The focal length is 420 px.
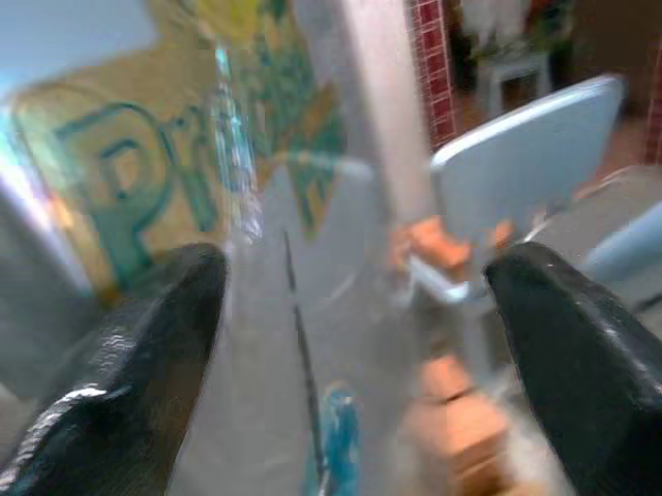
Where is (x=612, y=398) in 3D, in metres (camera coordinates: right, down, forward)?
(0.042, 0.023, 0.061)

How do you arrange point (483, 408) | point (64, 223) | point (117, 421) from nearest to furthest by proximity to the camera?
point (117, 421) → point (64, 223) → point (483, 408)

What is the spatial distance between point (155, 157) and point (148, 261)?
1.02 inches

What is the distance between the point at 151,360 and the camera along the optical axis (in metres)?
0.065

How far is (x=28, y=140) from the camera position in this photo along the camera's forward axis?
0.259 feet

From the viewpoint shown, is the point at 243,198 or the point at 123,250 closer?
the point at 123,250

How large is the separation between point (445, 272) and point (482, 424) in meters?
0.319

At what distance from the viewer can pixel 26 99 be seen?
0.076 metres

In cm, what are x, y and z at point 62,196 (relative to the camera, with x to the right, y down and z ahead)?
(-5.3, -1.0, 8.3)

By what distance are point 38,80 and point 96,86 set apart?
0.44 inches

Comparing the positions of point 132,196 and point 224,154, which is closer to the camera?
point 132,196

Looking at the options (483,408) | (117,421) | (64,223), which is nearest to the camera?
(117,421)

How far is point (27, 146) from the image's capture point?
7.9 cm

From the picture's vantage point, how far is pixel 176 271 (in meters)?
0.076

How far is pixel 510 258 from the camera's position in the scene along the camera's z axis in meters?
0.093

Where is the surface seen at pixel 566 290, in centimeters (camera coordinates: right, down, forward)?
(4.2, 0.8, 7.3)

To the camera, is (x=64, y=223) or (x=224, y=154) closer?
(x=64, y=223)

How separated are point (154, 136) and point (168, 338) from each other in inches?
2.08

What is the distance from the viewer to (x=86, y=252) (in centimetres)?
8.2

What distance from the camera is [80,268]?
0.081 meters

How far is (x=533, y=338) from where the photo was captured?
0.083 meters

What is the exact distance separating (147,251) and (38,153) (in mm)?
28

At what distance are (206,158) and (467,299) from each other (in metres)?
0.856
